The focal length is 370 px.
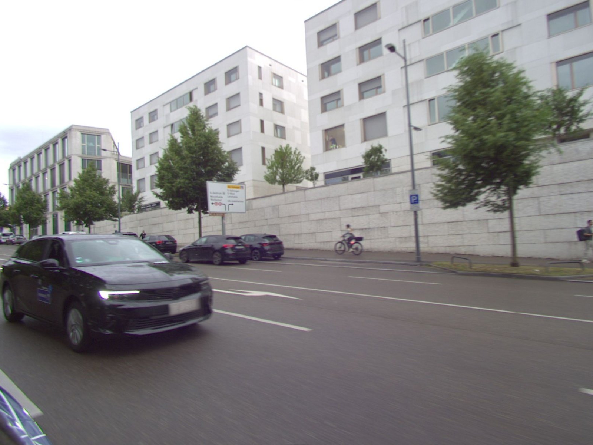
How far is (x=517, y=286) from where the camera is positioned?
10259 mm

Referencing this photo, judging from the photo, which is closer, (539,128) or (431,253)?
(539,128)

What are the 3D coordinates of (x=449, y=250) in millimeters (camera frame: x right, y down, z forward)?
(8578, 1520, 20598)

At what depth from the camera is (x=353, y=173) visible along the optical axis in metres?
30.5

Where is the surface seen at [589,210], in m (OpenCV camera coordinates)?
(13.30, -0.51, 16.64)

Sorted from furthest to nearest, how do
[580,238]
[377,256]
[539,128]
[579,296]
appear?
1. [377,256]
2. [580,238]
3. [539,128]
4. [579,296]

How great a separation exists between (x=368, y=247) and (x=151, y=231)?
27637 mm

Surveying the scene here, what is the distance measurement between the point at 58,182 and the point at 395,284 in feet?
220

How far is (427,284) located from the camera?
10259 mm

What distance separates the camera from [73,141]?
58.0 m

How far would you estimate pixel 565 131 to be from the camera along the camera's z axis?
1820cm

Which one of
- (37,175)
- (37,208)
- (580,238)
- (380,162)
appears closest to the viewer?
(580,238)

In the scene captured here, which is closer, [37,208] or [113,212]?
[113,212]

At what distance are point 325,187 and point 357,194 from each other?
2.68 m

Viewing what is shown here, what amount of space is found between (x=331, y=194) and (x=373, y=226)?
3.89 meters

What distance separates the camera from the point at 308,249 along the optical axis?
27.1 m

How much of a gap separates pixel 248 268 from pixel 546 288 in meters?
11.1

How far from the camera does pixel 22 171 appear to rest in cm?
7497

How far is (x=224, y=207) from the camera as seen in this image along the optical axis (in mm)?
24579

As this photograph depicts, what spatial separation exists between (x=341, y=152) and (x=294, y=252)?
990cm

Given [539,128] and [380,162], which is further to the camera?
[380,162]

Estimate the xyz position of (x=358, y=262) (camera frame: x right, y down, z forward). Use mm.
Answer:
(3061, 1898, 18097)

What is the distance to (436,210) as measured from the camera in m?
21.1
